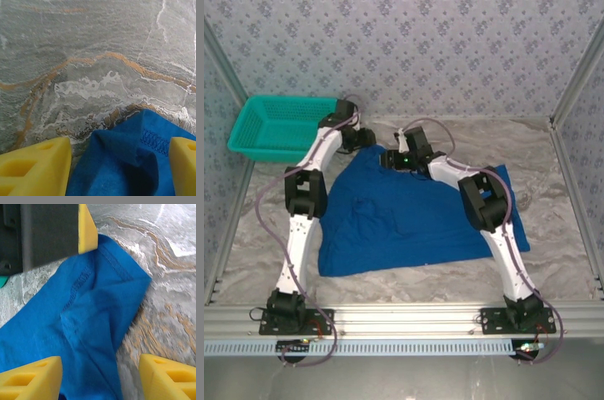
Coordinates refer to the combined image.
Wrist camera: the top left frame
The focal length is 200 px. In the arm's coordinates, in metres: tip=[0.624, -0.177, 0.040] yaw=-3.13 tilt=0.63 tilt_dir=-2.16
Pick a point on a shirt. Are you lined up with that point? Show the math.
Shirt: at (122, 170)
Where the gripper would land if it went straight down: (119, 148)
Error right in the image ≈ 0.004 m
Error up in the image ≈ -0.012 m
Image right, in the arm's axes = (cos(yaw), sin(yaw)) = (cos(-3.13), sin(-3.13)) = (-1.000, -0.012)
Image up, in the arm's axes = (-sin(yaw), cos(yaw)) = (0.012, -1.000)
Move = error right × image right + error up × image up = 0.004 × (-1.000, -0.012) + (-0.012) × (0.012, -1.000) = (-0.004, 0.012) m
New position = tip + move = (0.624, -0.177) + (-0.004, 0.012) = (0.620, -0.165) m
Distance to move = √((-0.004)² + 0.012²) = 0.013 m
Lined up (within 0.02 m)? 0.013 < 0.02, so yes
